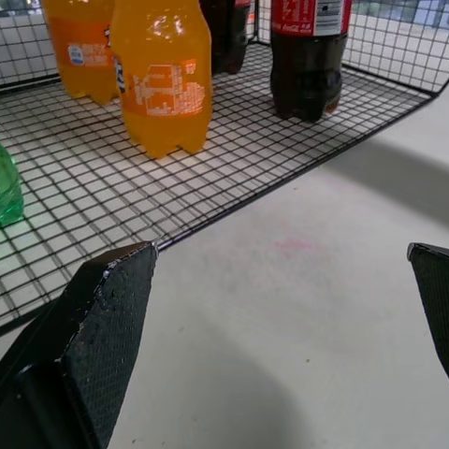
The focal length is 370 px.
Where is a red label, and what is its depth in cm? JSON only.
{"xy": [295, 18], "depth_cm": 27.5}
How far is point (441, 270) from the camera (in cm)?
8.9
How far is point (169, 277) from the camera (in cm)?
18.5
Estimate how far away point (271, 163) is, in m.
0.274
